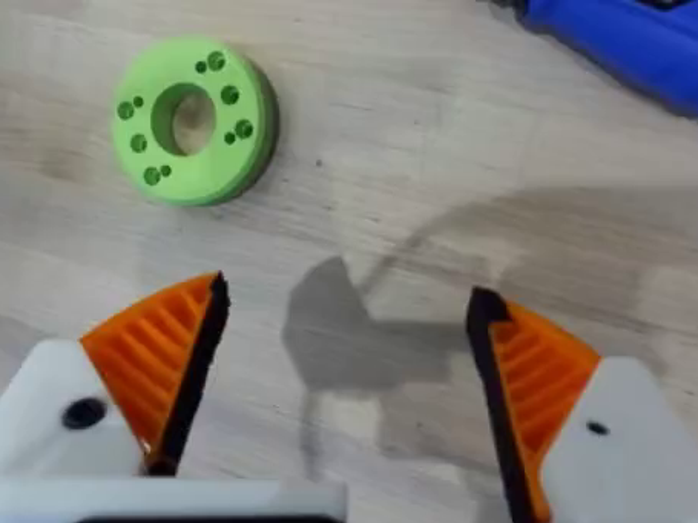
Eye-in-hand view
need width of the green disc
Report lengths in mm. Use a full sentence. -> The true width of the green disc is 89 mm.
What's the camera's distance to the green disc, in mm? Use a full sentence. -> The green disc lies at roughly 291 mm from the camera.
